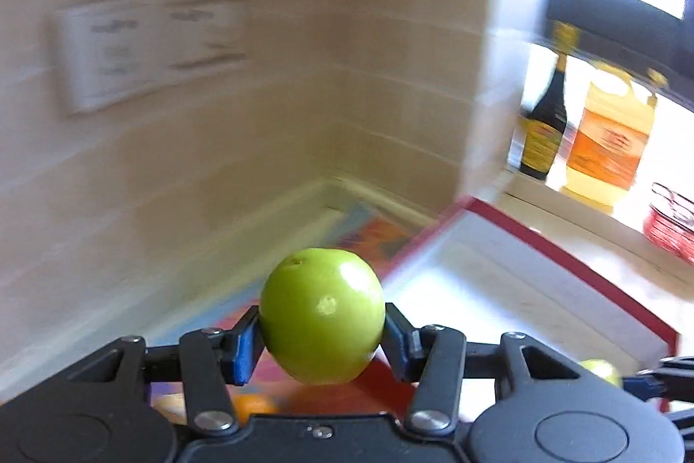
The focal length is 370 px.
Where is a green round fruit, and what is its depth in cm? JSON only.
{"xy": [322, 316], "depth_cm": 11.6}
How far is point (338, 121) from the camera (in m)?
0.494
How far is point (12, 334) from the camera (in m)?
0.245
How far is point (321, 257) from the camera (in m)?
0.129
